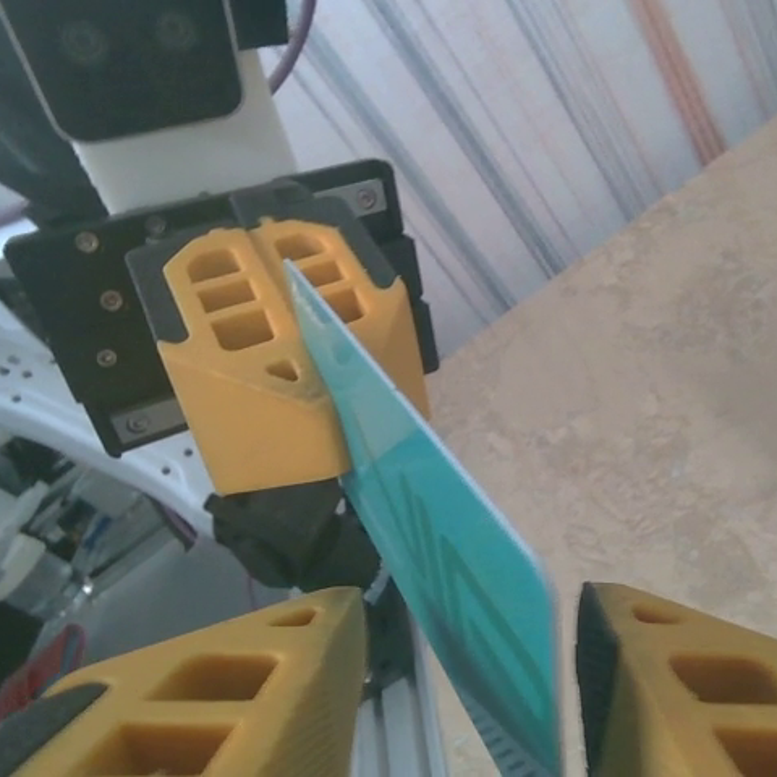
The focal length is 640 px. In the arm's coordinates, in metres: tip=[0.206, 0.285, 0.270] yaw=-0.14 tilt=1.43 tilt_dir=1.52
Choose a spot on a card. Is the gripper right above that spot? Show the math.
Card: pixel (442, 534)
Where the gripper would land: (475, 614)
Error right in the picture ≈ 0.008 m, after correcting for the viewing angle (in raw pixels, the point is left of the landing spot)
Error up in the picture ≈ -0.003 m
Picture right, in the arm's axes = (cos(yaw), sin(yaw)) = (cos(-0.14), sin(-0.14)) = (0.990, -0.140)
Picture up, in the arm's axes = (-sin(yaw), cos(yaw)) = (0.140, 0.990)
Move = error right × picture right + error up × picture up = 0.008 × (0.990, -0.140) + (-0.003) × (0.140, 0.990) = (0.007, -0.004) m
New position = tip + move = (0.206, 0.285) + (0.007, -0.004) = (0.213, 0.281) m
Length of the move = √(0.007² + (-0.004)²) = 0.008 m
Lined up (within 0.02 m)? 0.008 < 0.02, so yes
